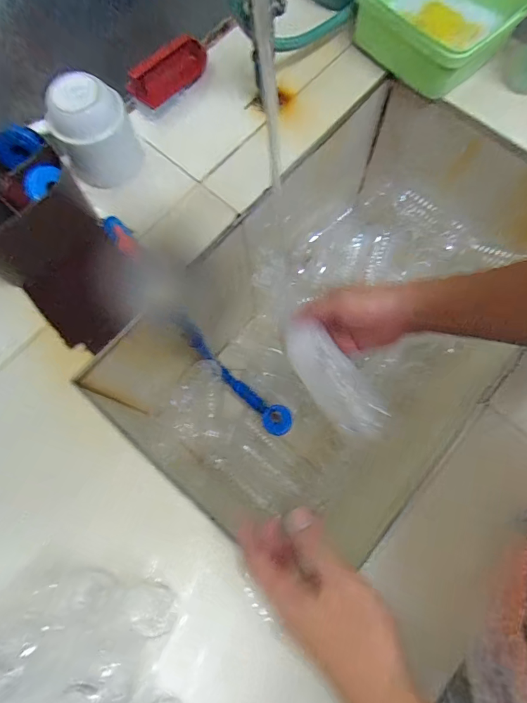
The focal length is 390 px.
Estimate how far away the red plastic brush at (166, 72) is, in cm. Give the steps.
Edges: (131, 96), (204, 47)
True size across the view ≈ 12.6 cm
Size in pixels = sqrt((204 - 131)^2 + (96 - 47)^2) = 88 px
Depth = focal length * true size / size in pixels = 390 * 12.6 / 88 = 55.8 cm
